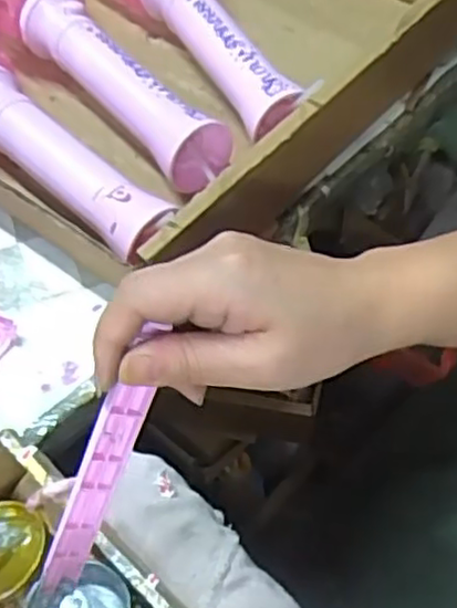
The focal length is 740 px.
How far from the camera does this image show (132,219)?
1.446ft

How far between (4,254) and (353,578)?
74.7 cm

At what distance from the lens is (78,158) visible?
0.480 meters

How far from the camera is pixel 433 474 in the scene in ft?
3.585

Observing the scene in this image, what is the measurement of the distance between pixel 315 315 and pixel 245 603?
15.7 centimetres

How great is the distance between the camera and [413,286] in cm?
31.8

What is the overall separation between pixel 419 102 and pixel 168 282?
34.3cm

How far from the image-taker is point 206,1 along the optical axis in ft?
1.784

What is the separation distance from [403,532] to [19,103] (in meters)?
0.823

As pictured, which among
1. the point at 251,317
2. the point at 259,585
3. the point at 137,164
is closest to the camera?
the point at 251,317

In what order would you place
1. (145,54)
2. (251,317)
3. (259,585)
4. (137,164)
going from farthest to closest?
(145,54) → (137,164) → (259,585) → (251,317)

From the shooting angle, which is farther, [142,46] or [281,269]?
[142,46]

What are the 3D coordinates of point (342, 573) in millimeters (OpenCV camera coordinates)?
(164, 389, 1023)

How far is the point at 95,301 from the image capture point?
1.538 feet

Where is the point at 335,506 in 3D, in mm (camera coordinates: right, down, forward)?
(160, 303, 1071)

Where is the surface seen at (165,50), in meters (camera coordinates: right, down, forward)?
(-0.047, -0.192, 0.600)

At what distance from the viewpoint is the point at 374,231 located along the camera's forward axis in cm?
84.0

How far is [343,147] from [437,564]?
0.743 metres

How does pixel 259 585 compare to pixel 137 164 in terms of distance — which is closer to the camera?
pixel 259 585

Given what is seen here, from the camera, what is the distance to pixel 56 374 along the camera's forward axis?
44.2 cm

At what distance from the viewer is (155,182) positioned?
1.710ft

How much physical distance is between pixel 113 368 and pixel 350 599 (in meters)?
0.841

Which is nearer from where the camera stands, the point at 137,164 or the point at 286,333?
the point at 286,333
